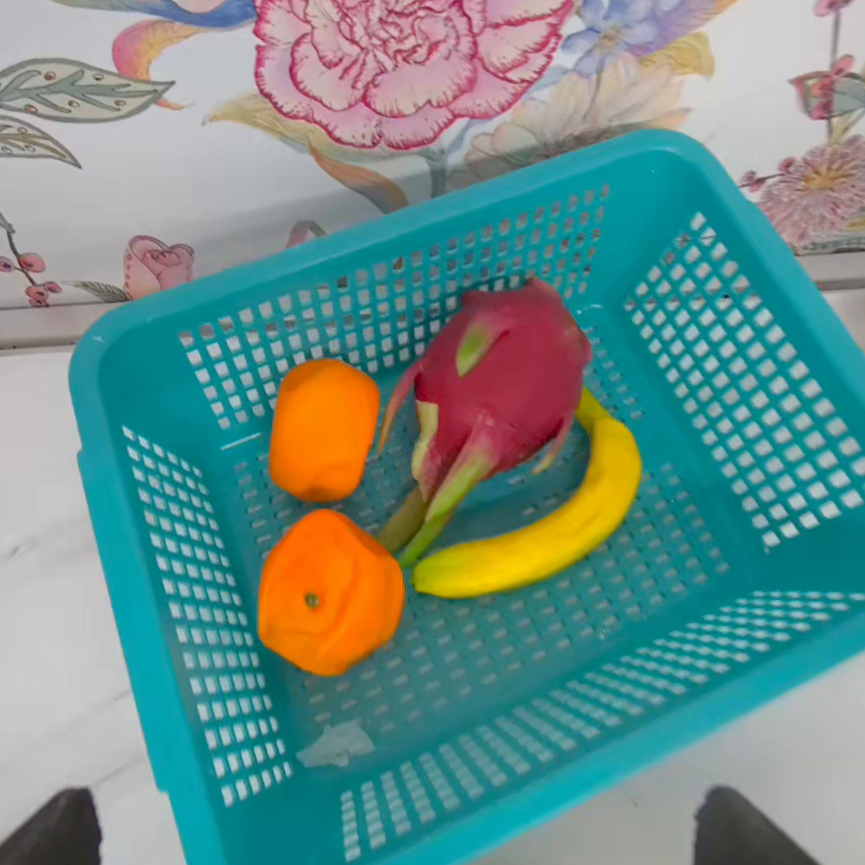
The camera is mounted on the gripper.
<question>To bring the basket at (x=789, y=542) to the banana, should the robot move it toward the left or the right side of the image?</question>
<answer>left</answer>
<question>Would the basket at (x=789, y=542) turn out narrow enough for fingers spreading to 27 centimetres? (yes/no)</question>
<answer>no</answer>
